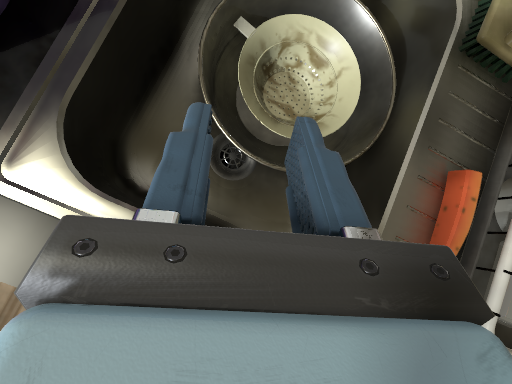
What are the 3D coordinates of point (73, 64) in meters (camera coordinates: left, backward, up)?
(0.169, -0.271, 0.118)

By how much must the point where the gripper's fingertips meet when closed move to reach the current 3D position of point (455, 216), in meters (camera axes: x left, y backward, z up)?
(-0.220, -0.169, -0.056)

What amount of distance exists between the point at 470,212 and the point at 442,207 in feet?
0.086

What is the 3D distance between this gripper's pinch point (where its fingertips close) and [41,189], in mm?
219

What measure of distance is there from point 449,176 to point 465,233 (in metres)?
0.067

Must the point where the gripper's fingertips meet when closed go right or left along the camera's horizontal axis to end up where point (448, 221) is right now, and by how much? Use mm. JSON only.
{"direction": "right", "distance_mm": 215}

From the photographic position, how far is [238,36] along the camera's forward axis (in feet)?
1.461

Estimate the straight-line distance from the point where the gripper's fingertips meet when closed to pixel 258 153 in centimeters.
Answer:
30.1

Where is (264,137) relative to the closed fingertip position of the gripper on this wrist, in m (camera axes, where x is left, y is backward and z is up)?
(-0.017, -0.337, 0.061)

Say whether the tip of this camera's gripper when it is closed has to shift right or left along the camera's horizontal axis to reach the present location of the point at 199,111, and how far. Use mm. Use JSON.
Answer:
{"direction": "left", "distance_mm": 22}

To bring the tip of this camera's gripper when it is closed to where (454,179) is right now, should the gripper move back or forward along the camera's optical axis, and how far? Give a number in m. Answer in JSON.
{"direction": "forward", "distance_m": 0.184}

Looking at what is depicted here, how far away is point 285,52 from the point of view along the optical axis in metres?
0.466

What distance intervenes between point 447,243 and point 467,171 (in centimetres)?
8.3

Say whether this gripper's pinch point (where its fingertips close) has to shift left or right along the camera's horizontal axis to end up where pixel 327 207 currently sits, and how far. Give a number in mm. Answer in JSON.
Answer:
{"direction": "right", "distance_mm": 26}

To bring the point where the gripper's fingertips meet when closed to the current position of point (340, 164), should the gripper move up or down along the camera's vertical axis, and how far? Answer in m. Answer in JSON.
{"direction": "down", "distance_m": 0.018}

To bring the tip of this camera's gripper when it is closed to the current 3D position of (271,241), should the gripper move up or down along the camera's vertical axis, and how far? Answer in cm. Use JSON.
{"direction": "down", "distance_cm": 4.1}

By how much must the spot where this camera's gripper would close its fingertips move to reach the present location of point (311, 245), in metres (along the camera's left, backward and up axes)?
(-0.016, 0.082, -0.042)

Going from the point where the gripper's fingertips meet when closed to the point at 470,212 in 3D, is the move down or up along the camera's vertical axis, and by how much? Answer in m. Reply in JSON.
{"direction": "down", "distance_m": 0.052}

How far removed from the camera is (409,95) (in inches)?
15.47

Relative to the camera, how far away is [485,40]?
1.114 feet
